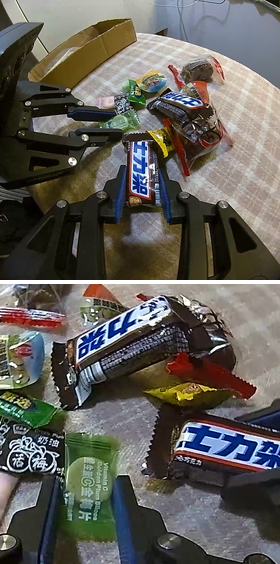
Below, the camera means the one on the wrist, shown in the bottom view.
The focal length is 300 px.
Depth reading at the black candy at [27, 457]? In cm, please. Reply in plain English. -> The depth at the black candy at [27, 457] is 12.4 centimeters.
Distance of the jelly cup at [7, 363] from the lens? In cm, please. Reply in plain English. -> From the lens, the jelly cup at [7, 363] is about 13.5 centimeters away.
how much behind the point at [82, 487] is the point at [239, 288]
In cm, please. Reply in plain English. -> The range offset of the point at [239, 288] beyond the point at [82, 487] is 10.1 centimeters.
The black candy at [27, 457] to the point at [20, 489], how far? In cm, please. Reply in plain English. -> The point at [20, 489] lies at a distance from the black candy at [27, 457] of about 1.5 centimeters.
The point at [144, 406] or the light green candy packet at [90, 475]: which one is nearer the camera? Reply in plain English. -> Between the point at [144, 406] and the light green candy packet at [90, 475], the one more in the foreground is the light green candy packet at [90, 475].
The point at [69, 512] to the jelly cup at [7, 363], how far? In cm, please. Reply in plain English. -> The actual distance between the point at [69, 512] and the jelly cup at [7, 363] is close to 7.8 centimeters.
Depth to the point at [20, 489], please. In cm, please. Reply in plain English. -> Looking through the camera, the point at [20, 489] is about 12.4 centimeters away.
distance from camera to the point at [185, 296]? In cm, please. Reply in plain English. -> The camera is separated from the point at [185, 296] by 20.5 centimeters.
